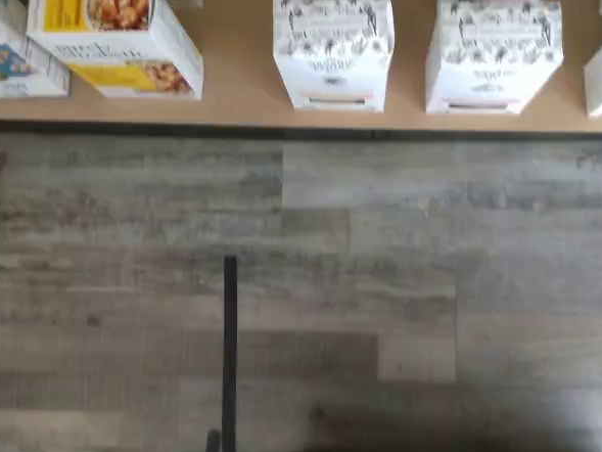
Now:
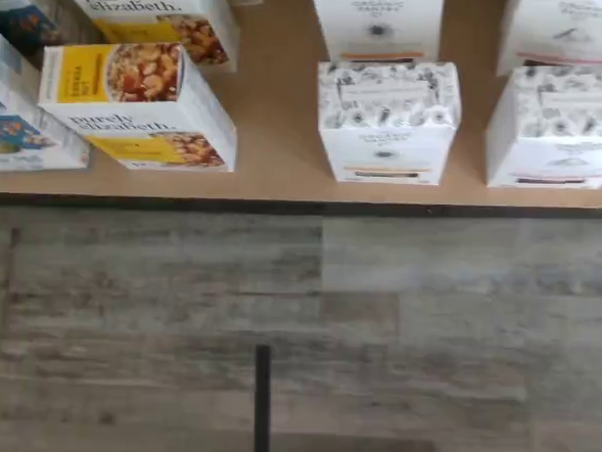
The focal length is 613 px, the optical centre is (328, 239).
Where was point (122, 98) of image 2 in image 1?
[100, 28]
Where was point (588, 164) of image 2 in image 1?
[504, 89]
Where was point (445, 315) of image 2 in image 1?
[389, 227]
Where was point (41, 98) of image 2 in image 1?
[29, 28]
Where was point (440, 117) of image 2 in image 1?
[376, 46]
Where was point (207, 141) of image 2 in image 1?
[177, 69]
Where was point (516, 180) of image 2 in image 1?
[448, 105]
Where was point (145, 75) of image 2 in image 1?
[120, 7]
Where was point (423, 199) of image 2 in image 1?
[370, 124]
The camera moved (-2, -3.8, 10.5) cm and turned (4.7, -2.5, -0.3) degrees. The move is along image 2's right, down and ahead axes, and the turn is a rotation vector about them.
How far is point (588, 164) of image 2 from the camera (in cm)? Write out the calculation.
In image 1: (504, 89)
Lens distortion: small
With the camera's turn undone = (504, 89) rotated by (-4.7, 2.5, 0.3) degrees = (531, 141)
Shift in x = 531 - 588 = -57 px
Pixels from centre = 531 - 328 = 203 px
Depth = (focal length × move right - pixels from centre × move ahead) / shift = (613 × (-2) - 203 × 10.5) / (-57) = (-1226 - 2131.5) / (-57) = -3357.5 / (-57) = 58.9 cm
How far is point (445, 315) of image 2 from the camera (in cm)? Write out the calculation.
In image 1: (389, 227)
Lens distortion: small
With the camera's turn undone = (389, 227) rotated by (-4.7, 2.5, 0.3) degrees = (416, 278)
Shift in y = 278 - 315 = -37 px
Pixels from centre = 278 - 239 = 39 px
Depth = (focal length × move down - pixels from centre × move ahead) / shift = (613 × (-3.8) - 39 × 10.5) / (-37) = (-2329.4 - 409.5) / (-37) = -2738.9 / (-37) = 74.0 cm
